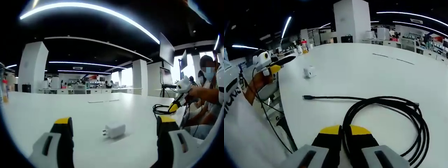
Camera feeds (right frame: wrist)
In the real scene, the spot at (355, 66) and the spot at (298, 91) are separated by 0.25 m, point to point.
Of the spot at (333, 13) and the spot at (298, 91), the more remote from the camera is the spot at (333, 13).
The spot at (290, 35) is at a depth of 5.11 m.
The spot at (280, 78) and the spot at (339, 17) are 3.51 m apart.
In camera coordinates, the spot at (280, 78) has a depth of 0.40 m.
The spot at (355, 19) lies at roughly 2.34 m from the camera.
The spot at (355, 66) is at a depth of 0.36 m.
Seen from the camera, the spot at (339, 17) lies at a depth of 2.72 m.
